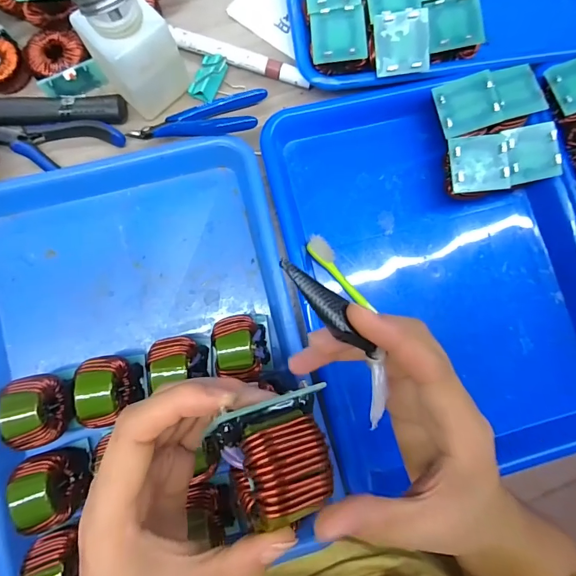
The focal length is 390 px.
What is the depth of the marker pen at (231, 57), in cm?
35.0
